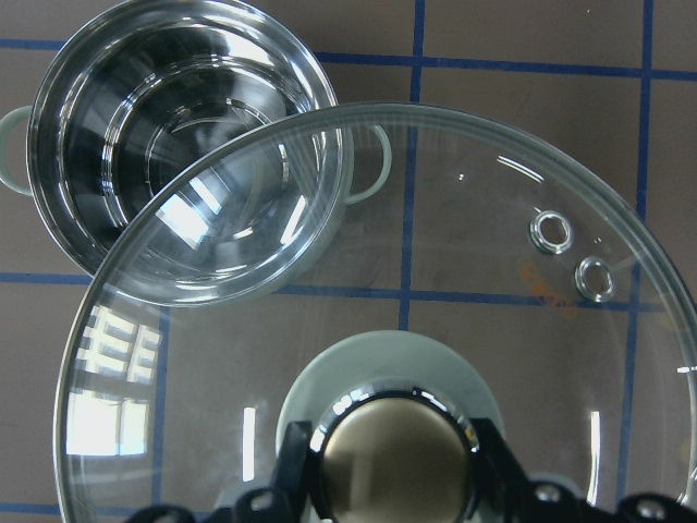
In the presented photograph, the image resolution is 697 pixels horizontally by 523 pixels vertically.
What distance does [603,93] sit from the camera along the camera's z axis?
50.9 cm

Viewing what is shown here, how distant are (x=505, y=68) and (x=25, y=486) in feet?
2.121

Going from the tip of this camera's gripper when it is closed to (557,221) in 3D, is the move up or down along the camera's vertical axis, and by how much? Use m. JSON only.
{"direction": "up", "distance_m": 0.076}

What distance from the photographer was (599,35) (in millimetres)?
508

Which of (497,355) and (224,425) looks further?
(497,355)

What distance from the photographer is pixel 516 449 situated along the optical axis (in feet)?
1.550

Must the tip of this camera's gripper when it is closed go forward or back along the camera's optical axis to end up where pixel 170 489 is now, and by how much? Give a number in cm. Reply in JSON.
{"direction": "forward", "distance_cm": 5.0}

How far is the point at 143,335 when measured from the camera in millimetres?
210

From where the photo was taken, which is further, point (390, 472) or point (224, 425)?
point (224, 425)

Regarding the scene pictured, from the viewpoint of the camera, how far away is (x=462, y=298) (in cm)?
47.0

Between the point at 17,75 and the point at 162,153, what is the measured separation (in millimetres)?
188

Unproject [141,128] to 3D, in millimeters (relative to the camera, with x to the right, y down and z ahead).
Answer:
(-192, -117, 451)

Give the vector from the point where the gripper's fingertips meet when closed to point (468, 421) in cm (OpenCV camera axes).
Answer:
(2.1, -1.5, -2.0)

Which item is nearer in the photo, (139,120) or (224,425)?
(224,425)

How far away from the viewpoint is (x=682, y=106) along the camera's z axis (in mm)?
509

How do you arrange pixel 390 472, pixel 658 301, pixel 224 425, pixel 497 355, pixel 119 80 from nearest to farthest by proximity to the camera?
1. pixel 390 472
2. pixel 658 301
3. pixel 224 425
4. pixel 119 80
5. pixel 497 355

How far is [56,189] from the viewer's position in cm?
38.6

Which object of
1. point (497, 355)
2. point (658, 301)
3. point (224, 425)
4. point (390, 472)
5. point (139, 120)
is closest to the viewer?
point (390, 472)

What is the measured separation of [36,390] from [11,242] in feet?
0.498

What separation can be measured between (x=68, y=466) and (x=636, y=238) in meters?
0.236

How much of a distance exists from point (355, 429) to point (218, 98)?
0.402 metres

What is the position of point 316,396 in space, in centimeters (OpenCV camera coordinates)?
(-1.2, 4.3, 15.5)

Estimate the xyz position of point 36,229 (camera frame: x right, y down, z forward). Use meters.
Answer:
(-0.321, -0.029, 0.506)

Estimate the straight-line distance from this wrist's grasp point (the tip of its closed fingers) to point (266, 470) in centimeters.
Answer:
10.6

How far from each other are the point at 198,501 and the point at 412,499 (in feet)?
0.419

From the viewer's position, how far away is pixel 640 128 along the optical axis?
50.9 cm

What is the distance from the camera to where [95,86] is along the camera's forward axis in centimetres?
40.1
